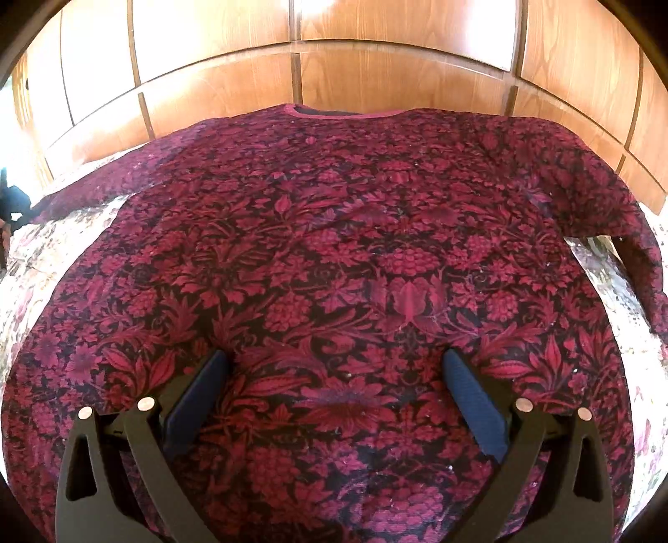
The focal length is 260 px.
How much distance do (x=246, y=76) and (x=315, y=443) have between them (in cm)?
55.5

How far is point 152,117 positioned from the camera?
0.422m

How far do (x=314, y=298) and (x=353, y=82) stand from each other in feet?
1.384

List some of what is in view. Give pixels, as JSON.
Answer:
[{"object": "shirt", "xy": [334, 229]}, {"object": "collar", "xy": [346, 116]}]

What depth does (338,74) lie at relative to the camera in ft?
1.119

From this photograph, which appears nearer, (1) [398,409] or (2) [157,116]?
(1) [398,409]

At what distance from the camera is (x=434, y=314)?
0.388 feet

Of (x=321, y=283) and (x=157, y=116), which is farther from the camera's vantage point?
(x=157, y=116)

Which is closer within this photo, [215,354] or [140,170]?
[215,354]

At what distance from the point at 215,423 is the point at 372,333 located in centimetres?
8.0

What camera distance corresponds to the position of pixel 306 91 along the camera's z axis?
0.373 metres

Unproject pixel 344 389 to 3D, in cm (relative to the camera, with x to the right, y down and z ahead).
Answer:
(0.4, 4.2, 9.9)

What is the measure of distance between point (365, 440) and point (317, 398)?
2.6cm

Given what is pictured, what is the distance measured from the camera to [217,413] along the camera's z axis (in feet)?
0.306

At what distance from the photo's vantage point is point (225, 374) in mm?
103

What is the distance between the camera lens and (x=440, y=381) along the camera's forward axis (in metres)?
0.101

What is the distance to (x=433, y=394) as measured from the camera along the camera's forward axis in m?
0.097

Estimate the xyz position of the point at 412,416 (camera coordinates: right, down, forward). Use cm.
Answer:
(3.2, 5.3, 9.2)
